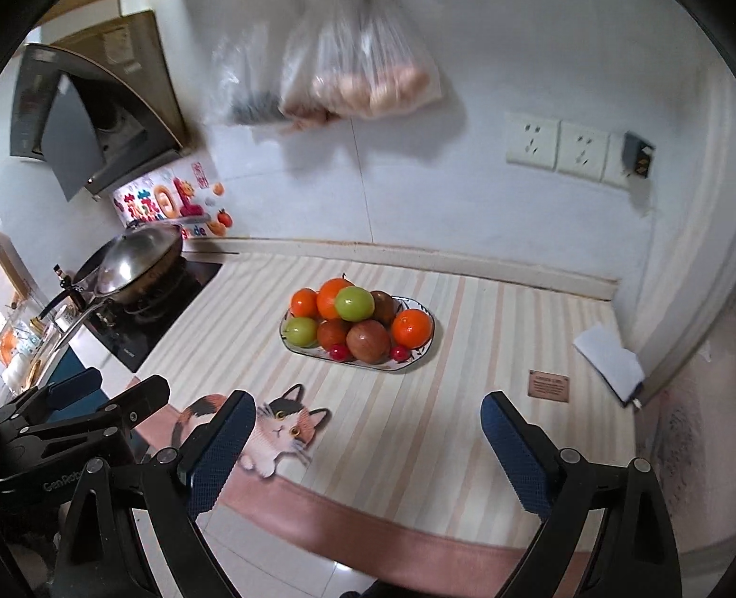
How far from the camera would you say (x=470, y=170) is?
0.452 m

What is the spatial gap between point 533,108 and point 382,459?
0.565 m

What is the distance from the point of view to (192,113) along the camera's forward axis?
52.0 centimetres

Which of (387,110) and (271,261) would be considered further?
(271,261)

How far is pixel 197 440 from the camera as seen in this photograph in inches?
3.00

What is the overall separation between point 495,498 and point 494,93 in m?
0.575

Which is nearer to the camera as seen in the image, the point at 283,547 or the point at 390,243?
the point at 390,243

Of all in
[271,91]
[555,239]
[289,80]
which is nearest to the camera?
[289,80]

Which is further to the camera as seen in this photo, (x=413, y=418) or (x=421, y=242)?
(x=421, y=242)

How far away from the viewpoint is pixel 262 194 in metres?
0.652

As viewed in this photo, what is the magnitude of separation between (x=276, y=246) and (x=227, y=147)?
297 millimetres

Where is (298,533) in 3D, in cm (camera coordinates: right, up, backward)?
(-9.1, -30.5, -28.5)

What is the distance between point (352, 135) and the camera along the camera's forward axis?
48.2cm

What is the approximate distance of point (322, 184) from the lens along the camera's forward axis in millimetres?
583

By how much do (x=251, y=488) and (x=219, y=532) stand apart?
3.189 ft

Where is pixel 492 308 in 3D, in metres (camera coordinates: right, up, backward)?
(0.234, -0.017, -0.520)

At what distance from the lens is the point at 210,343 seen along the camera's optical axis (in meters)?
0.565

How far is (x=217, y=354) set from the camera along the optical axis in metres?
0.538

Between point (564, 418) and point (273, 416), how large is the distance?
454 millimetres

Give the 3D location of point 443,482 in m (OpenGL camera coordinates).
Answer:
(0.098, -0.236, -0.318)

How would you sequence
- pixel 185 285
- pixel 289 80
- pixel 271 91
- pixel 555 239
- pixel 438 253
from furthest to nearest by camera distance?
pixel 185 285, pixel 438 253, pixel 555 239, pixel 271 91, pixel 289 80

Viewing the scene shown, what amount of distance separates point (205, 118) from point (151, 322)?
1.844ft

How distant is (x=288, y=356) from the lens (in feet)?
1.677
